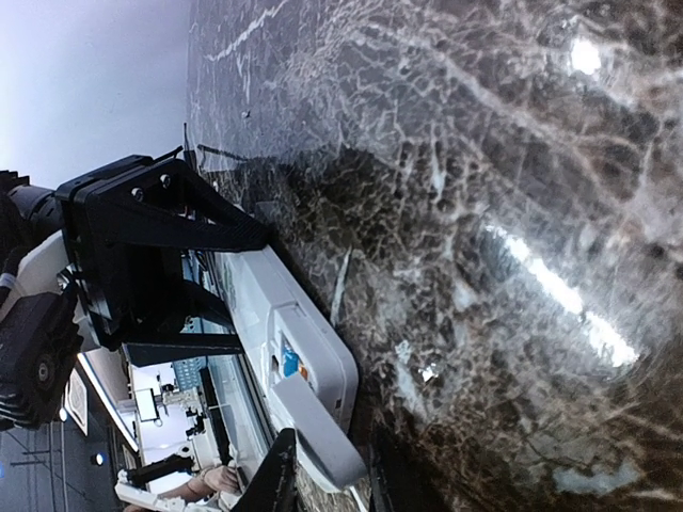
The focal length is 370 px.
Depth reading at pixel (351, 328)? No need to be exact. -> 10 centimeters
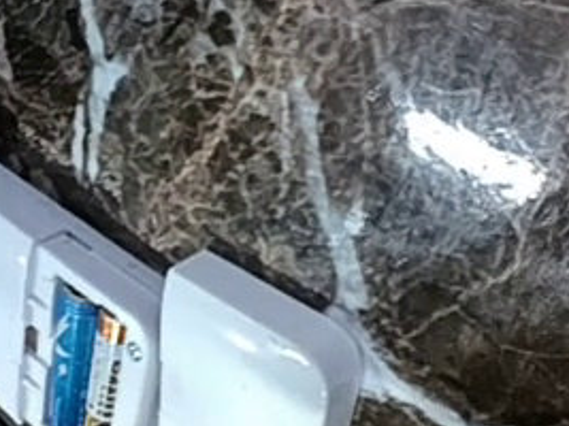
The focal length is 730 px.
Depth reading at pixel (37, 101)? No need to be exact. -> 15 centimeters
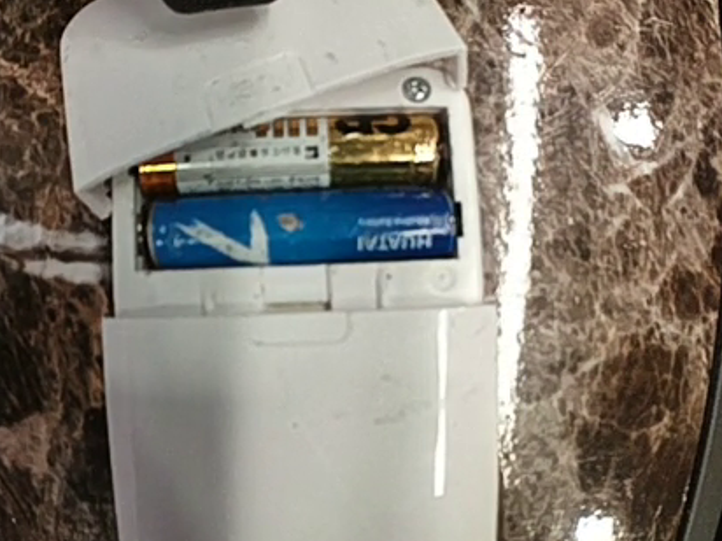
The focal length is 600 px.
Depth reading at pixel (528, 74)? No need to be exact. -> 10 centimeters
